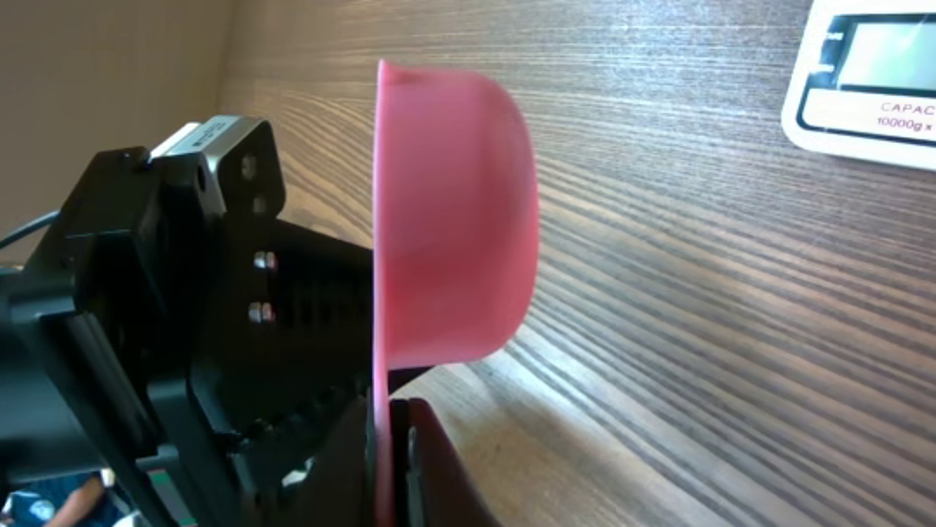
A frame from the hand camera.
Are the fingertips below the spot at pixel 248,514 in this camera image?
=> no
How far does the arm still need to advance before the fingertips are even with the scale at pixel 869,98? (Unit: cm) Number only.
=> 11.0
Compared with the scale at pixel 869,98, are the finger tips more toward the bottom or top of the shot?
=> bottom
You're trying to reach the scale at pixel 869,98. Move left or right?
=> right
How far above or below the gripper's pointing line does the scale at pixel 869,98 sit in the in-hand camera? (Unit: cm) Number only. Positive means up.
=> 3.1
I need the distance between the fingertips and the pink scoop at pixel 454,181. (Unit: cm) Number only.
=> 4.8
